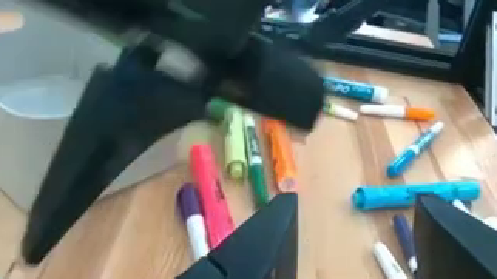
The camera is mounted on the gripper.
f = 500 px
Query: My hand camera: how far up or down to the pink marker located at (397, 275) from my aim?
Result: Down 0.148 m
Query: Could you estimate how far the green marker located at (256, 173) is from the camera?
Result: 0.393 m
Query: Do I correct left or right to get aligned with the green marker located at (256, 173)?
Result: Left
Query: Which side would I find the blue marker located at (374, 196) on relative to my fingers, left or right?
Result: Right
